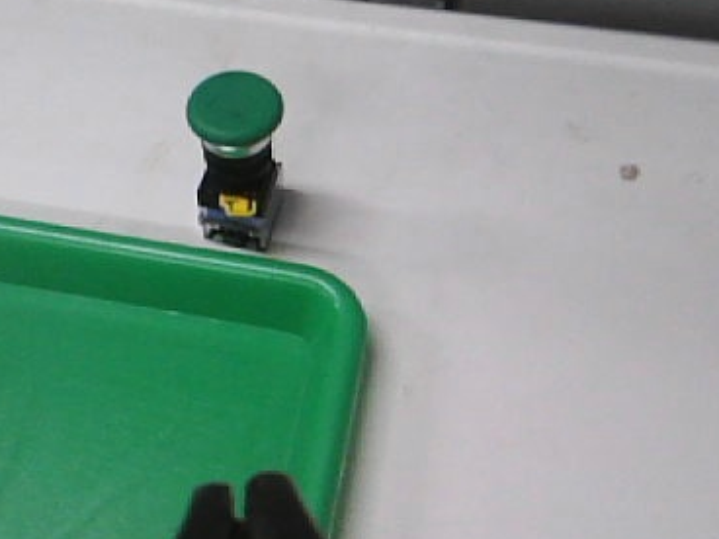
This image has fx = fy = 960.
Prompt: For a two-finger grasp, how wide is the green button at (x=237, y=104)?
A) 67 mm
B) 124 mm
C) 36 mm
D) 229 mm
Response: C) 36 mm

